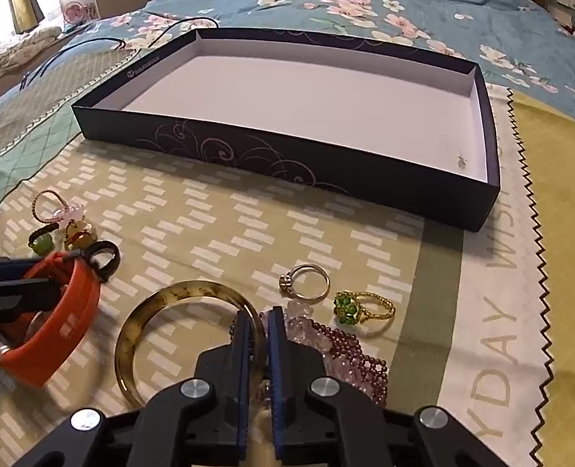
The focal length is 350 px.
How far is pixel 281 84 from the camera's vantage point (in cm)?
28.4

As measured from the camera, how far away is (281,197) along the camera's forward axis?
192 mm

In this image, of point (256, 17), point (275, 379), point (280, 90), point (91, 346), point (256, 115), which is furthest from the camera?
point (256, 17)

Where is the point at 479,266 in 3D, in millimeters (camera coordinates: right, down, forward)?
(96, 16, 156)

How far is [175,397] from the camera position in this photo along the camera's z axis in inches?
2.89

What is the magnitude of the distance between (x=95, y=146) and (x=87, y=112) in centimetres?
3.0

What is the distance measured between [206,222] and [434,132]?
172mm

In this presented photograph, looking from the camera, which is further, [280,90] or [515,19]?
[515,19]

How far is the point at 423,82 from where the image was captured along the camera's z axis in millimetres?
284

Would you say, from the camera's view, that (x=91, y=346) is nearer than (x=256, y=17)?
Yes

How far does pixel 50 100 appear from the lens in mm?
324

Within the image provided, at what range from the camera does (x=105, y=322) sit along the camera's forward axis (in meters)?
0.142

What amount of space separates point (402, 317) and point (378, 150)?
4.64 inches

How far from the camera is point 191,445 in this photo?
0.211ft

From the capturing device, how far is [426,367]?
125 millimetres

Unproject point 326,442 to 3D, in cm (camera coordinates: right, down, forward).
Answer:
(1.0, 4.6, 6.8)

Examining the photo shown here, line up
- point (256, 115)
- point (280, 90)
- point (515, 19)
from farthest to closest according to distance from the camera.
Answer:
point (515, 19) > point (280, 90) > point (256, 115)

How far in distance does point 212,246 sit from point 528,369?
0.527 feet

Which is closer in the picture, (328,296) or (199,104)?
(328,296)

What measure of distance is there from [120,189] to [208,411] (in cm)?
17.2

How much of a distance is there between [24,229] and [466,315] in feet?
0.849

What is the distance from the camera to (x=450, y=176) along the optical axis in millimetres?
153

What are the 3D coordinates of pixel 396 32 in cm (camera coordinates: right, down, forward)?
(21.6, -38.0, 57.0)
